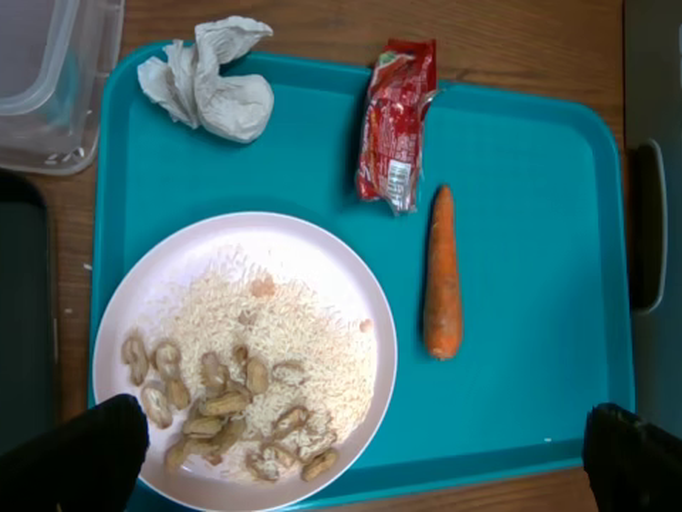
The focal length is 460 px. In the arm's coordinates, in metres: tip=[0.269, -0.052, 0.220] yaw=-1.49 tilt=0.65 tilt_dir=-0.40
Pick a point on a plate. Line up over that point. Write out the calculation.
Plate: at (239, 342)
Spot straight below the gripper: (253, 345)
Offset right in the image: about -0.009 m
Offset up in the image: about 0.003 m
Image right, in the arm's axes = (cos(yaw), sin(yaw)) = (cos(-1.49), sin(-1.49)) = (0.081, -0.997)
Image up, in the arm's axes = (-sin(yaw), cos(yaw)) = (0.997, 0.081)
Move = offset right * image right + offset up * image up = -0.009 * (0.081, -0.997) + 0.003 * (0.997, 0.081) = (0.002, 0.009) m
New position = tip + move = (0.269, -0.052) + (0.002, 0.009) = (0.271, -0.043) m
Length of the move = sqrt(0.002^2 + 0.009^2) = 0.009 m
Lined up before the move (within 0.02 m)? 0.009 < 0.02, so yes
